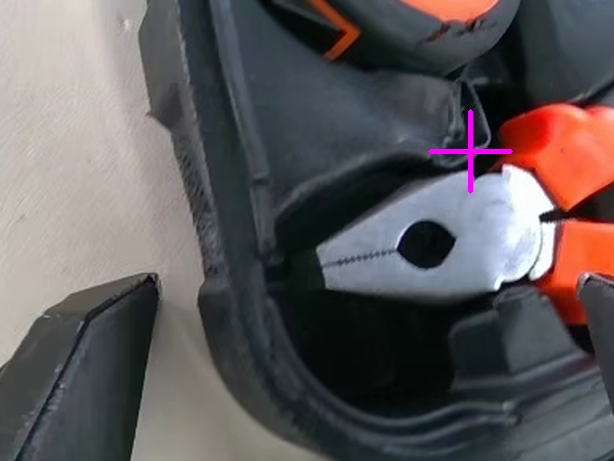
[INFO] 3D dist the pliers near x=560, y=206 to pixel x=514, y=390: 3.5 cm
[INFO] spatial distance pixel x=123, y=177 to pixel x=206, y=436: 4.7 cm
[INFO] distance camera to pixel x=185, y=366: 10.7 cm
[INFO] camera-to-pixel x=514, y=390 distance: 10.1 cm
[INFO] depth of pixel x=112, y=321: 8.1 cm
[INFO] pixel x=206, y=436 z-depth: 10.5 cm
